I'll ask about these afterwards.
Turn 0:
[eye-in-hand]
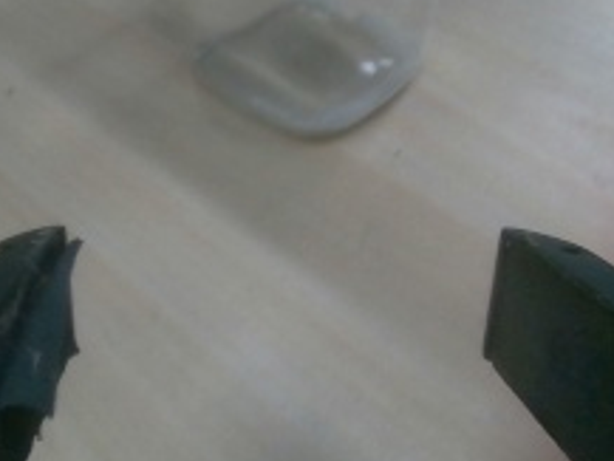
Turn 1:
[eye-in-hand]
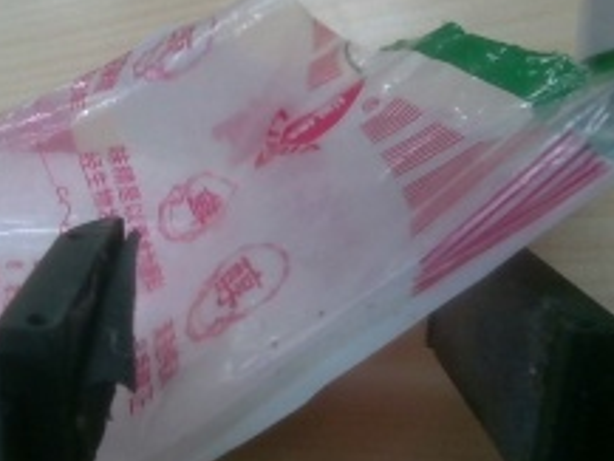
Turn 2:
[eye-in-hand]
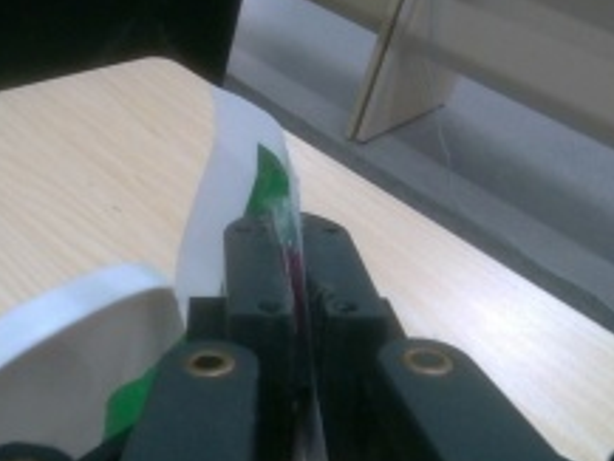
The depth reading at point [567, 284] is 166.6cm.
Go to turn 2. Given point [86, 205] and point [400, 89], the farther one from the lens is point [400, 89].
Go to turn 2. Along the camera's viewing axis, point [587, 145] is 233.5cm out.
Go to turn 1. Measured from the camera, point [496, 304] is 8.7cm away.
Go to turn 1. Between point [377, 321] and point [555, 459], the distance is 2.6cm.
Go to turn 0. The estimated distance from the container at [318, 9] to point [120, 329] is 15.7cm.
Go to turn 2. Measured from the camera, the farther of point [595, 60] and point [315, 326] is point [595, 60].
